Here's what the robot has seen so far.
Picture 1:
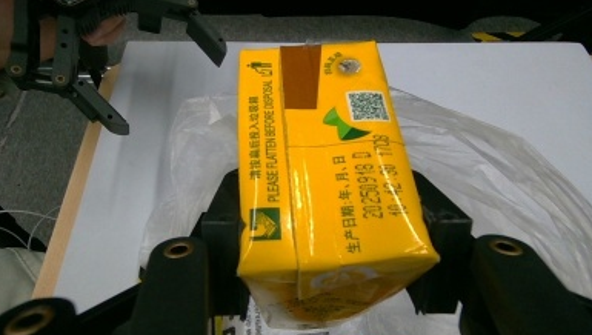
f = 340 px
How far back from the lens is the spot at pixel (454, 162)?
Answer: About 196 mm
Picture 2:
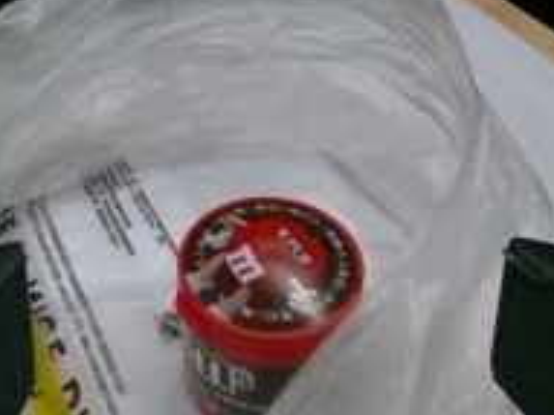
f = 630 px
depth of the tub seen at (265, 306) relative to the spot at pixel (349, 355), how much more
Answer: About 30 mm
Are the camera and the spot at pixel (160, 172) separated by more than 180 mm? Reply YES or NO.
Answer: YES
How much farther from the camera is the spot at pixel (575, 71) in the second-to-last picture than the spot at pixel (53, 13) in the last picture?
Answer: 77 mm
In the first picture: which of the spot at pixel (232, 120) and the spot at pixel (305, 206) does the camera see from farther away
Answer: The spot at pixel (232, 120)
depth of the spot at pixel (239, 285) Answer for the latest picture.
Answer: About 206 mm
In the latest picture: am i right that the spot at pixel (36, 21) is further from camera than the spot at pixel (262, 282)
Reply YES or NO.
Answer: YES
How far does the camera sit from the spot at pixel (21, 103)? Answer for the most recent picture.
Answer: About 301 mm
